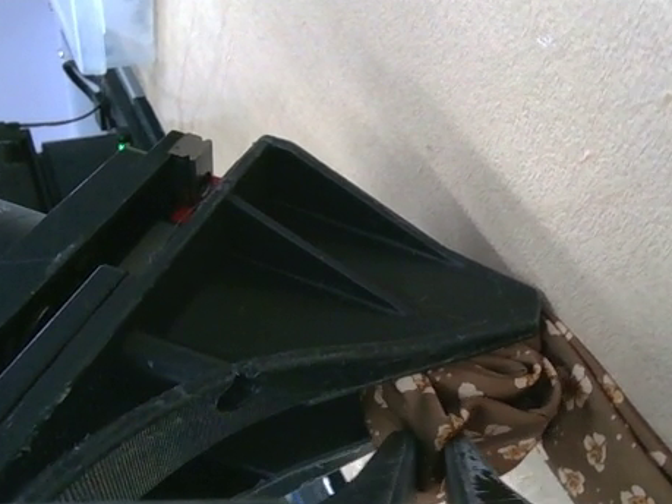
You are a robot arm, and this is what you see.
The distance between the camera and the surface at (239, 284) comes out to 0.14 m.
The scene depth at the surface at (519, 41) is 0.15 m.
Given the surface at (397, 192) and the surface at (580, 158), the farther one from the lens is the surface at (397, 192).
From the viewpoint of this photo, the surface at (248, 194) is 0.15 m away.
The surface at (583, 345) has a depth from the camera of 0.15 m.
